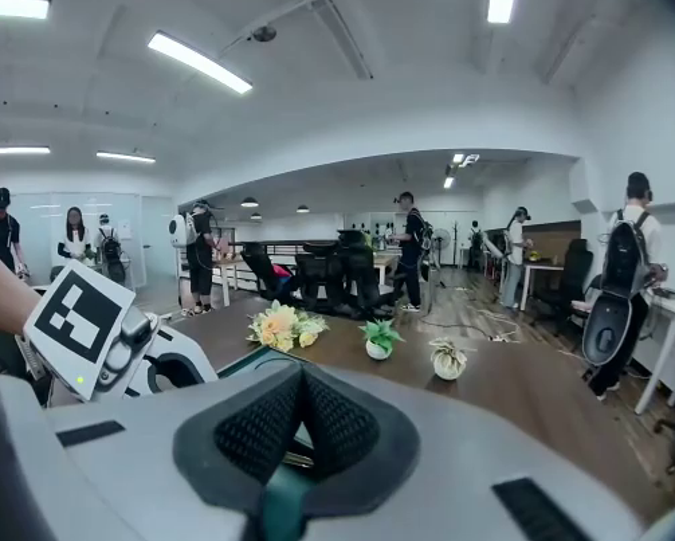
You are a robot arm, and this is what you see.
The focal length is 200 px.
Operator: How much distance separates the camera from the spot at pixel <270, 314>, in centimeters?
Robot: Roughly 54.7 centimeters.
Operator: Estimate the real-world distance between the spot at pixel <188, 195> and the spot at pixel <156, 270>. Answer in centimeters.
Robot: Best guess: 218.8 centimeters.
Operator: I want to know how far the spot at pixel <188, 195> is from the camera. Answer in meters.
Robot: It's about 4.169 meters away.
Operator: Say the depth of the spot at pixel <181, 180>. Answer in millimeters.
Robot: Approximately 4215 millimeters.
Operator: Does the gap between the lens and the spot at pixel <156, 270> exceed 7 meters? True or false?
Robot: False.
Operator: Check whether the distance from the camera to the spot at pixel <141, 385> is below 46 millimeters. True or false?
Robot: False.
